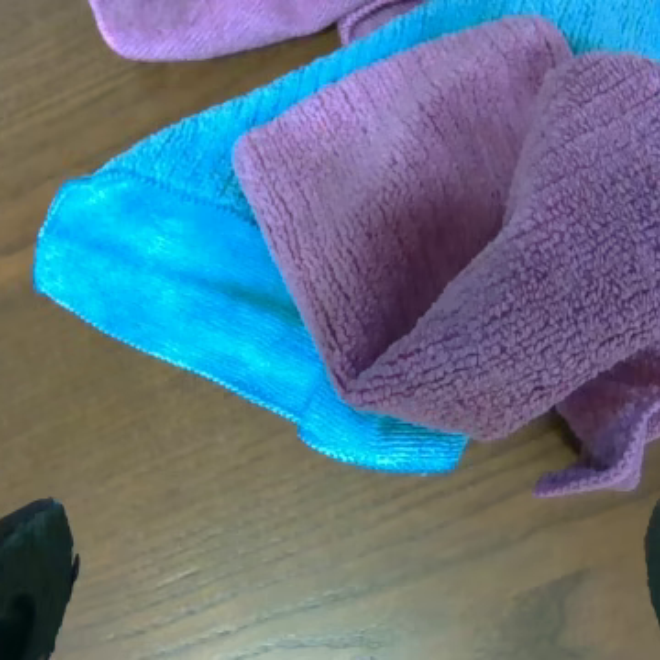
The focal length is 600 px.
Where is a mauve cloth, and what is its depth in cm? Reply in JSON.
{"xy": [594, 283], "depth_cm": 14.4}
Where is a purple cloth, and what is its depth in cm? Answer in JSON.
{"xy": [158, 30], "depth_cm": 25.1}
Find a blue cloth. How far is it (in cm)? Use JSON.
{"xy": [154, 263], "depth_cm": 24.2}
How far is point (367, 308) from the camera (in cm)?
18.1
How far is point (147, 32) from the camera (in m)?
0.251
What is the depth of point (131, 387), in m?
0.239
